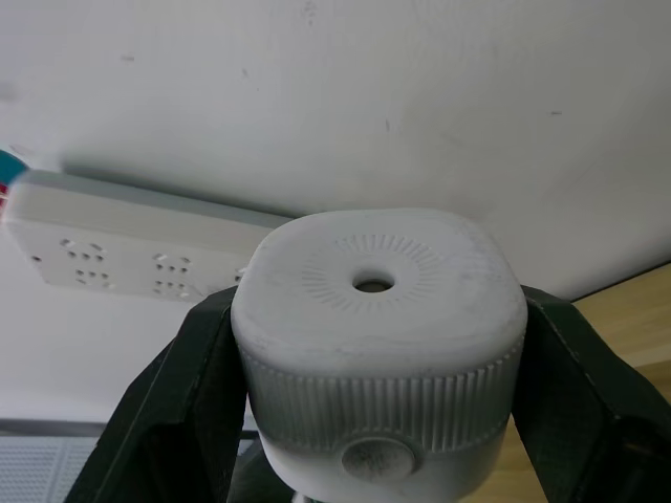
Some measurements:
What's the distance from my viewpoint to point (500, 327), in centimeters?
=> 6.7 centimeters.
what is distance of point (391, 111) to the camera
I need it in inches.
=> 5.9 inches.
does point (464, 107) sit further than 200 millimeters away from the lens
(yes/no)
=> No.
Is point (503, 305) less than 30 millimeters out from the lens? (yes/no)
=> No.
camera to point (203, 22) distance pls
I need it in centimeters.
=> 12.2 centimeters.
